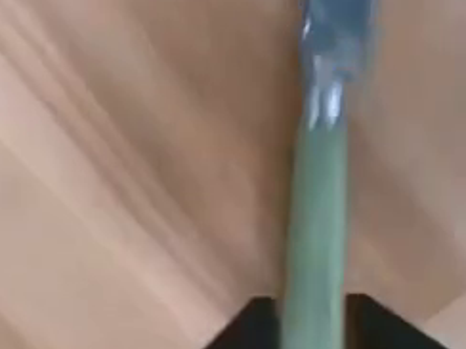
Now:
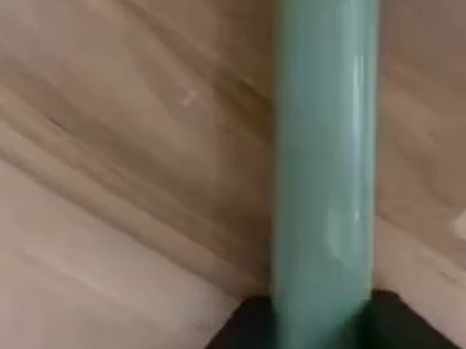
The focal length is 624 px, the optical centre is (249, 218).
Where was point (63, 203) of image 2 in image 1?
[192, 278]
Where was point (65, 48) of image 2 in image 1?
[222, 201]
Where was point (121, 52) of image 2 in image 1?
[250, 210]
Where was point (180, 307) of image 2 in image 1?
out of view
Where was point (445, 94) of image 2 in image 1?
[411, 272]
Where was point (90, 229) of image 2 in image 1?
[202, 295]
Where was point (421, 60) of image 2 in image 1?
[402, 251]
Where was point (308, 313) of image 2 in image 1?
out of view
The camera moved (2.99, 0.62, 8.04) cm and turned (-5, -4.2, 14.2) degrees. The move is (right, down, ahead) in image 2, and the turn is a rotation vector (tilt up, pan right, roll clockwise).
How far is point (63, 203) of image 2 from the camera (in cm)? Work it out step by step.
Same point in image 1: (192, 278)
Lens distortion: small
Without the rotation = (192, 278) rotated by (5, 4.2, -14.2) degrees = (247, 230)
Disparity in x = 247 - 63 = 184 px
Pixels from centre = 247 - 249 = -2 px
Depth = (focal length * move right - pixels from centre * move ahead) / disparity = (624 * 2.99 - (-2) * 8.04) / 184 = (1865.76 - (-16.08)) / 184 = 1881.84 / 184 = 10.2 cm
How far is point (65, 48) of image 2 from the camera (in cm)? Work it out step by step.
Same point in image 1: (222, 201)
Lens distortion: small
Without the rotation = (222, 201) rotated by (5, 4.2, -14.2) degrees = (257, 148)
Disparity in x = 257 - 65 = 192 px
Pixels from centre = 257 - 249 = 8 px
Depth = (focal length * move right - pixels from centre * move ahead) / disparity = (624 * 2.99 - 8 * 8.04) / 192 = (1865.76 - 64.32) / 192 = 1801.44 / 192 = 9.4 cm
